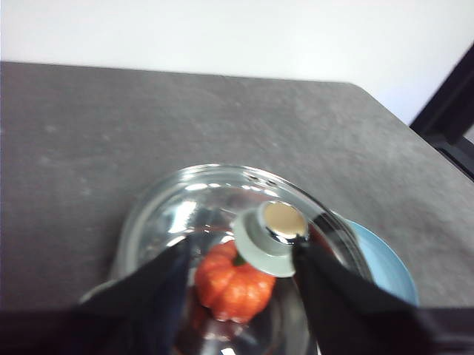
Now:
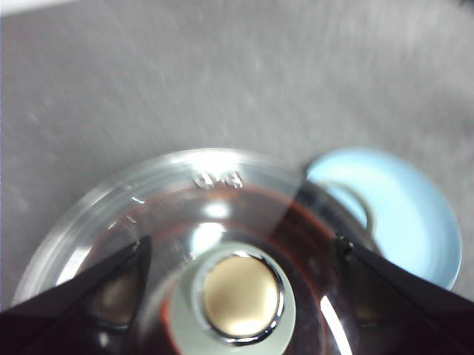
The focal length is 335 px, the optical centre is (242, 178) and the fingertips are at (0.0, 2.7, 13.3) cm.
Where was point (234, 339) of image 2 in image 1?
[278, 238]
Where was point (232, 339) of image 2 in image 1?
[277, 236]
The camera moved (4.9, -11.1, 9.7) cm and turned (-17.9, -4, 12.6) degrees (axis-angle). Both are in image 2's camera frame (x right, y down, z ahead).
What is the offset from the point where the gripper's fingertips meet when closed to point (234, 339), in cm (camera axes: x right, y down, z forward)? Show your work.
Same point in image 1: (278, 238)
Lens distortion: small
Without the rotation = (278, 238) rotated by (17.9, 4, -12.6) degrees = (303, 121)
Parallax in y = 121 - 339 = -218 px
Pixels from centre = 121 - 178 = -57 px
Depth = (focal length · move down - pixels from centre · move ahead) / parallax = (335 · (-11.1) - (-57) · 9.7) / (-218) = (-3718.5 - (-552.9)) / (-218) = -3165.6 / (-218) = 14.5 cm
Right of the camera = (x - centre x) · depth / focal length = (234 - 242) · 14.5 / 335 = -0.3 cm
Down from the camera = (y - centre y) · depth / focal length = (339 - 178) · 14.5 / 335 = 7.0 cm
Offset = (right, down, depth) - fingertips = (-0.3, 7.0, 14.5) - (0.0, 2.7, 13.3) = (-0.3, 4.3, 1.2) cm
If I closed now, would that point be between the fingertips? no
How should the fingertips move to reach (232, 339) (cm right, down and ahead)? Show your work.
Same point in image 1: (277, 236)
Lens distortion: small
Without the rotation = (277, 236) rotated by (17.9, 4, -12.6) degrees = (301, 120)
Parallax in y = 120 - 339 = -219 px
Pixels from centre = 120 - 178 = -58 px
Depth = (focal length · move down - pixels from centre · move ahead) / parallax = (335 · (-11.1) - (-58) · 9.7) / (-219) = (-3718.5 - (-562.6)) / (-219) = -3155.9 / (-219) = 14.4 cm
Right of the camera = (x - centre x) · depth / focal length = (232 - 242) · 14.4 / 335 = -0.4 cm
Down from the camera = (y - centre y) · depth / focal length = (339 - 178) · 14.4 / 335 = 6.9 cm
Offset = (right, down, depth) - fingertips = (-0.4, 6.9, 14.4) - (0.0, 2.7, 13.3) = (-0.4, 4.2, 1.1) cm
If I closed now, would that point be between the fingertips? no
